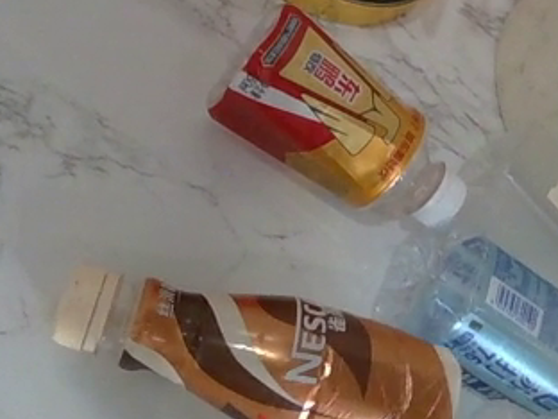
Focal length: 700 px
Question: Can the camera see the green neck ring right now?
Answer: No

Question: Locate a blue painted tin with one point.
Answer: No blue painted tin in view, so I can't say.

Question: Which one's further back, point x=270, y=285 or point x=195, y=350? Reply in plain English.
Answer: Between point x=270, y=285 and point x=195, y=350, the more distant from the lens is point x=270, y=285.

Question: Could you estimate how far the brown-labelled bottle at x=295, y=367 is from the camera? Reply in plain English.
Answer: The camera sees the brown-labelled bottle at x=295, y=367 at a depth of 11 inches.

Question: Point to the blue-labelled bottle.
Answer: x=519, y=332

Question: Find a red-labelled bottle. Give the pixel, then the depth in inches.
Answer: x=322, y=108, 12 inches

